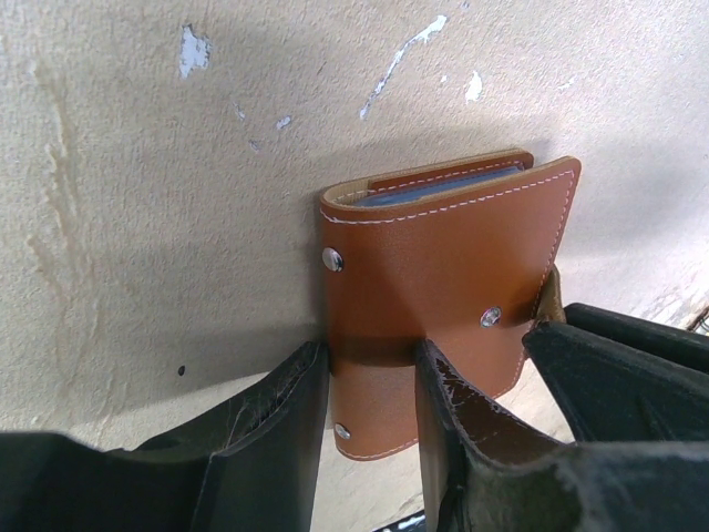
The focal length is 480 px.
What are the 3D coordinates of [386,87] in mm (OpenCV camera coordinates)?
(8, -42, 113)

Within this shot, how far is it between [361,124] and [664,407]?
0.339 ft

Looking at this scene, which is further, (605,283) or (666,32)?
(605,283)

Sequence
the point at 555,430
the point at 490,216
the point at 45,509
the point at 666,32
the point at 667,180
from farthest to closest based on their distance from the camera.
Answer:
the point at 555,430
the point at 667,180
the point at 666,32
the point at 490,216
the point at 45,509

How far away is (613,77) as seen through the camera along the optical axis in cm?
14.8

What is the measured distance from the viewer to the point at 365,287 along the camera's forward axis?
125 mm

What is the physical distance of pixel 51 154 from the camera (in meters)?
0.090

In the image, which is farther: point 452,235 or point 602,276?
point 602,276

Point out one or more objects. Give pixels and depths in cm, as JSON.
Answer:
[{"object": "card holder", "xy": [439, 244], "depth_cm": 12.4}]

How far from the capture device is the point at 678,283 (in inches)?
10.83

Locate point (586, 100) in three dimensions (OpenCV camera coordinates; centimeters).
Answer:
(7.5, -5.4, 14.8)

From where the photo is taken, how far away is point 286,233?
123 mm

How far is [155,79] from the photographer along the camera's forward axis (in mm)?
91

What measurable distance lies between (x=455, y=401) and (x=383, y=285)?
42 millimetres

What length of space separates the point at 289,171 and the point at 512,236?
0.218 feet

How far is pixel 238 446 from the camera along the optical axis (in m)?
0.069

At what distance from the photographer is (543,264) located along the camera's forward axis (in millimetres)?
151

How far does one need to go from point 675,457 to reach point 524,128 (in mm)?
128
